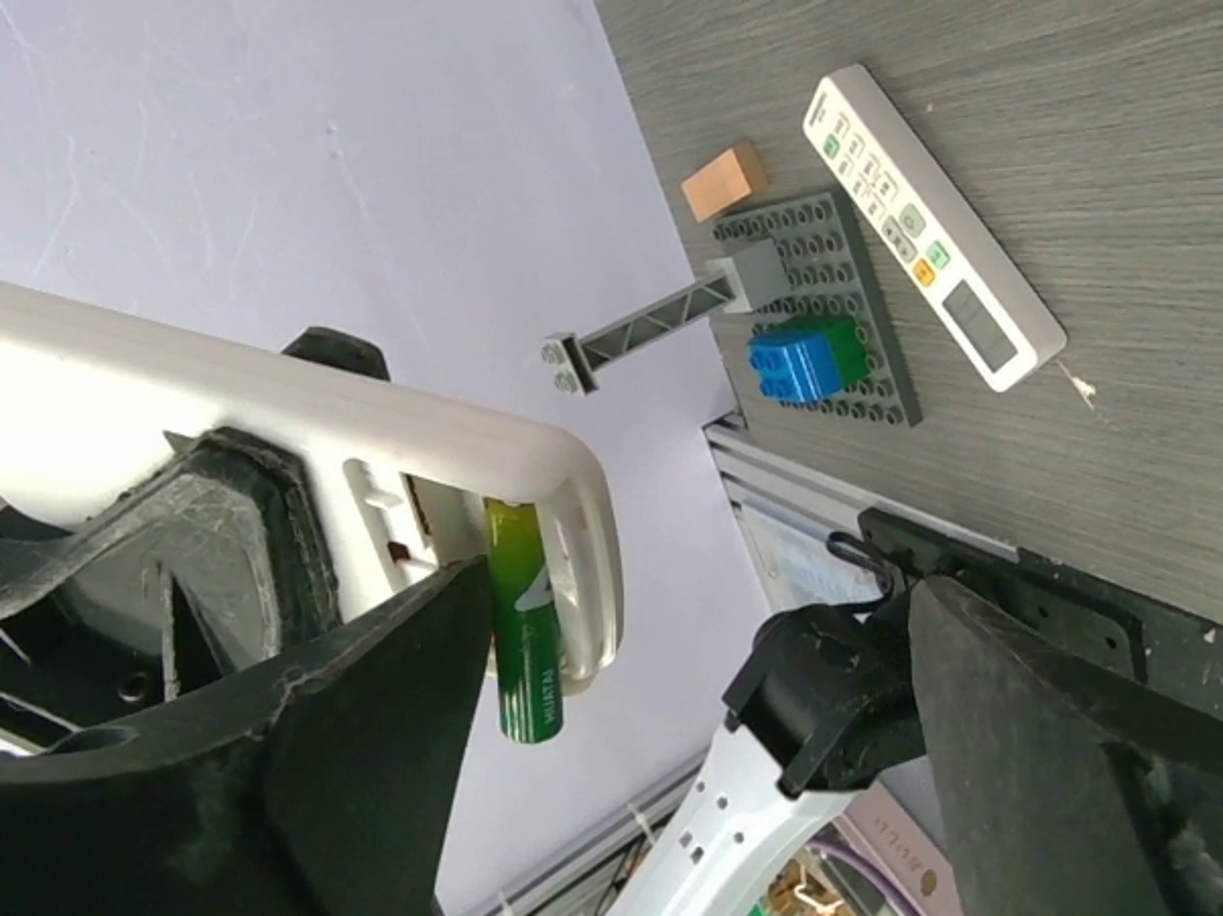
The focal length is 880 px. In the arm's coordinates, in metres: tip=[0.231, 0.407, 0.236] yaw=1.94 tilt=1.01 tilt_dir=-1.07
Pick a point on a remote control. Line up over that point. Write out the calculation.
Remote control: pixel (214, 417)
Where the gripper would land: (695, 589)
Offset right in the image ≈ -0.046 m
Offset up in the image ≈ 0.035 m
Image right, in the arm's axes = (cos(yaw), sin(yaw)) = (cos(1.94), sin(1.94)) = (-0.361, 0.933)
Image up, in the arm's axes = (-sin(yaw), cos(yaw)) = (-0.933, -0.361)
Move = offset right × image right + offset up × image up = -0.046 × (-0.361, 0.933) + 0.035 × (-0.933, -0.361) = (-0.016, -0.056) m
Target = tip + move = (0.231, 0.407) + (-0.016, -0.056) = (0.215, 0.351) m
Length of the move = √((-0.016)² + (-0.056)²) = 0.058 m
Lined up already (within 0.02 m)? 0.058 ≥ 0.02, so no
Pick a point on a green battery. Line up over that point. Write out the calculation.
Green battery: pixel (525, 620)
Where the gripper would land: (695, 589)
Offset right in the image ≈ -0.003 m
Offset up in the image ≈ 0.013 m (as if seen from straight overhead; perspective puts the point's pixel below the landing spot)
Image right, in the arm's axes = (cos(yaw), sin(yaw)) = (cos(1.94), sin(1.94)) = (-0.361, 0.933)
Image up, in the arm's axes = (-sin(yaw), cos(yaw)) = (-0.933, -0.361)
Move = offset right × image right + offset up × image up = -0.003 × (-0.361, 0.933) + 0.013 × (-0.933, -0.361) = (-0.011, -0.007) m
Target = tip + move = (0.231, 0.407) + (-0.011, -0.007) = (0.220, 0.400) m
Length of the move = √((-0.011)² + (-0.007)²) = 0.013 m
Lined up already (within 0.02 m)? 0.013 < 0.02, so yes
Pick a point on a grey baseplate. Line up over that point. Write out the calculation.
Grey baseplate: pixel (819, 260)
Where the gripper would land: (695, 589)
Offset right in the image ≈ -0.205 m (as if seen from straight overhead; perspective puts the point's pixel right of the landing spot)
Offset up in the image ≈ -0.178 m (as if seen from straight overhead; perspective puts the point's pixel above the landing spot)
Image right, in the arm's axes = (cos(yaw), sin(yaw)) = (cos(1.94), sin(1.94)) = (-0.361, 0.933)
Image up, in the arm's axes = (-sin(yaw), cos(yaw)) = (-0.933, -0.361)
Move = offset right × image right + offset up × image up = -0.205 × (-0.361, 0.933) + (-0.178) × (-0.933, -0.361) = (0.240, -0.127) m
Target = tip + move = (0.231, 0.407) + (0.240, -0.127) = (0.471, 0.280) m
Length of the move = √(0.240² + (-0.127)²) = 0.272 m
Lined up already (within 0.02 m)? 0.272 ≥ 0.02, so no
